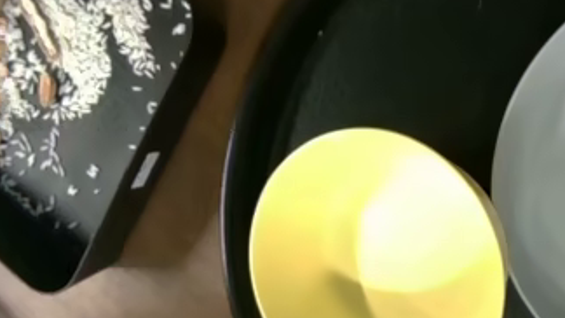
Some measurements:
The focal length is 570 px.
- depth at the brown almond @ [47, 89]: 34.0cm
